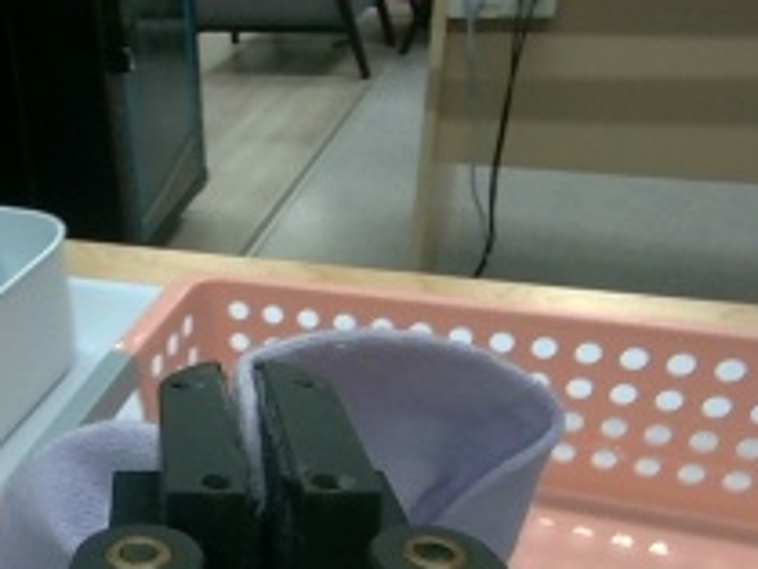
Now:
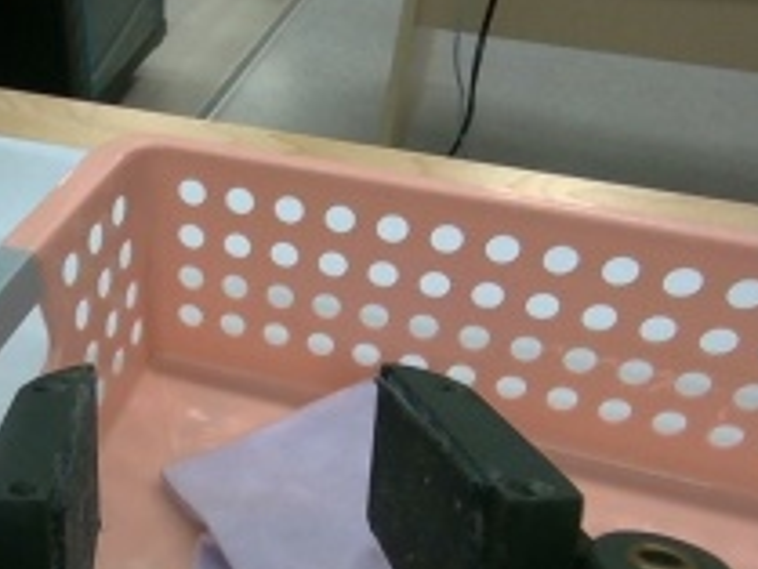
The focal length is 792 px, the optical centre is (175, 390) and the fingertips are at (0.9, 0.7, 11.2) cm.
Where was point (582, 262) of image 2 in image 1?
[559, 349]
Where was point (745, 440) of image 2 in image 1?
[707, 476]
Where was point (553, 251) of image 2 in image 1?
[537, 342]
